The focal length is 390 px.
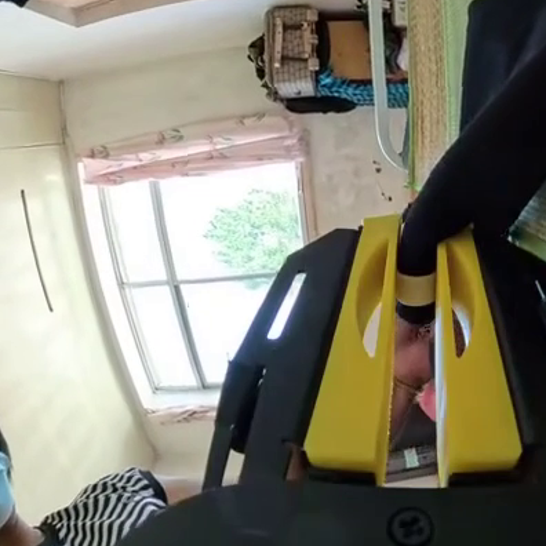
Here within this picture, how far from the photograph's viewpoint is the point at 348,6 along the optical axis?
8.349 feet

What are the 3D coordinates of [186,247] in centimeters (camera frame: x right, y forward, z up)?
(-102.0, 462.8, 27.9)

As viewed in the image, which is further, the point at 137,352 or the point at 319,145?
the point at 137,352

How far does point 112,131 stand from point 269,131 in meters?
1.796

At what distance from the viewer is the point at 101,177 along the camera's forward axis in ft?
13.984

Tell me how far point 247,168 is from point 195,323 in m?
2.141

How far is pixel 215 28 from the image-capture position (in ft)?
9.851

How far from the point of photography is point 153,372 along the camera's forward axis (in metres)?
5.531

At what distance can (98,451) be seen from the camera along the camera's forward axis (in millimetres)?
4492

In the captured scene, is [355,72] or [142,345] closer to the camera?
[355,72]

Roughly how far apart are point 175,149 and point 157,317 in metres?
2.210

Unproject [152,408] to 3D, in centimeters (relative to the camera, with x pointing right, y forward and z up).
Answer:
(-177.1, 538.3, -186.8)

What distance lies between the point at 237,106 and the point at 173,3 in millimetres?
1485

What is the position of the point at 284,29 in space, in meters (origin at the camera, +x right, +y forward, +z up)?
(-0.025, 2.582, 1.786)

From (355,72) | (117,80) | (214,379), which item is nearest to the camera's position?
(355,72)

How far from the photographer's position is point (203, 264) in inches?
184.34

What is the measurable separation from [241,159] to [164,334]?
260.4 cm

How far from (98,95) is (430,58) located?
4.143m

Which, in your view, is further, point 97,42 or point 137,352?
point 137,352

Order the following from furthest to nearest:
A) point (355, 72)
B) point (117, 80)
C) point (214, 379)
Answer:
1. point (214, 379)
2. point (117, 80)
3. point (355, 72)

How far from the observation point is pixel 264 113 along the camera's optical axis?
3731 mm

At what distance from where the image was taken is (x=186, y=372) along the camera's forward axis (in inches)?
214.27

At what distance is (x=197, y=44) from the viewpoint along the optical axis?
11.082ft
